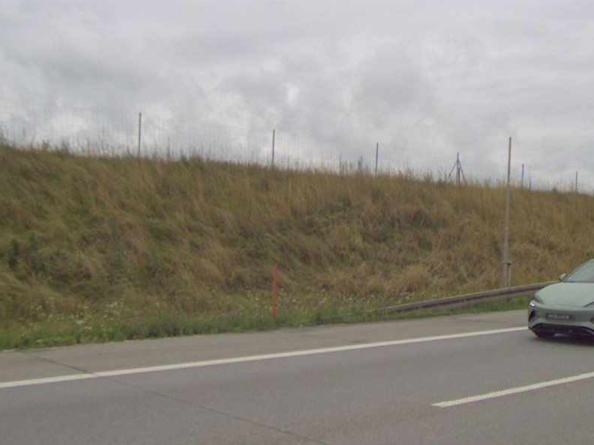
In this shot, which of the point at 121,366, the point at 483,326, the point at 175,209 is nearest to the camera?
the point at 121,366

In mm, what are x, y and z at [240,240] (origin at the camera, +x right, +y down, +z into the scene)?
(-1582, 486, 20971)

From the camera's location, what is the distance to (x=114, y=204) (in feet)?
64.0

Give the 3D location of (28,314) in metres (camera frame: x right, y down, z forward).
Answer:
(-5.47, 1.82, 15.14)

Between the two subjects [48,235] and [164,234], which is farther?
[164,234]

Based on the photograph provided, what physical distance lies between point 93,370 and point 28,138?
12.9m

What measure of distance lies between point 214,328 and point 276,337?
5.53 feet

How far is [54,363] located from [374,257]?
14.8 m

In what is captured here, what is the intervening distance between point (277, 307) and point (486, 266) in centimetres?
1061

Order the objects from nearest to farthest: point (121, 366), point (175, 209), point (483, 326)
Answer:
point (121, 366) → point (483, 326) → point (175, 209)

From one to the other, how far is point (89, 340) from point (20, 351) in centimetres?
173

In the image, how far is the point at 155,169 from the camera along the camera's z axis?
22096mm

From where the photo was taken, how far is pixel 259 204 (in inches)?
894

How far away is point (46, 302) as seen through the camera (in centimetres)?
1553

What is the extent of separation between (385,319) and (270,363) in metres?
6.66

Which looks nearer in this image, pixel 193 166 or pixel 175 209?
pixel 175 209

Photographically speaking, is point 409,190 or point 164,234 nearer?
point 164,234

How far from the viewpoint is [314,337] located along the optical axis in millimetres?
13009

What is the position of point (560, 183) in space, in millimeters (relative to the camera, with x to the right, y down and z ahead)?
(13394, -1891, 37595)

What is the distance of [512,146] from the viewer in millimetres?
24973

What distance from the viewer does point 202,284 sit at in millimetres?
18344

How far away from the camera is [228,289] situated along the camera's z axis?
1890 cm

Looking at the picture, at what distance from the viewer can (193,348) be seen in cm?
1147
